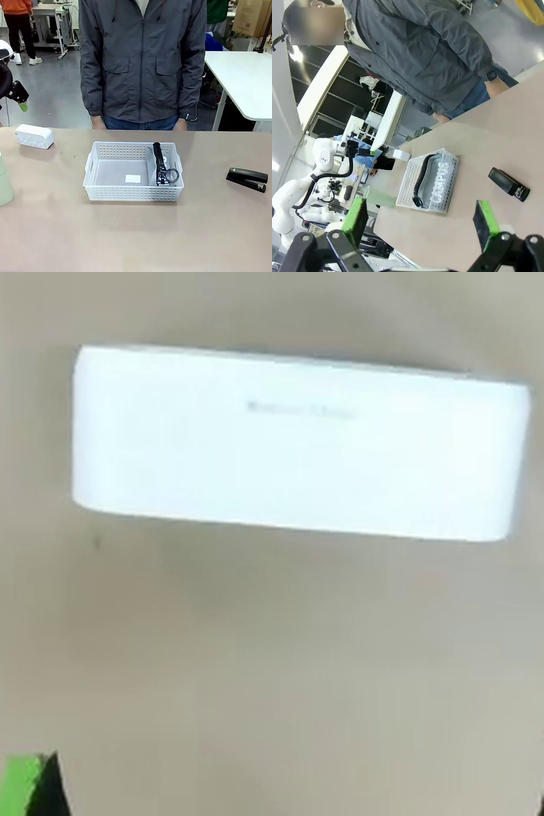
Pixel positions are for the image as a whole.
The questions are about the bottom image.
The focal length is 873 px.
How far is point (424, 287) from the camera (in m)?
0.308
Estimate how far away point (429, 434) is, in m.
0.245
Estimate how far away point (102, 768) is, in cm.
33.3
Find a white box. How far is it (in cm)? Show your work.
Location: (294, 444)
Edge pixels: (73, 426), (523, 461)
Apparent span = sqrt((523 - 73)**2 + (461 - 426)**2) = 451 px
True span ~ 13.3 cm
Depth = focal length * true span / apparent span = 873 * 13.3 / 451 = 25.7 cm
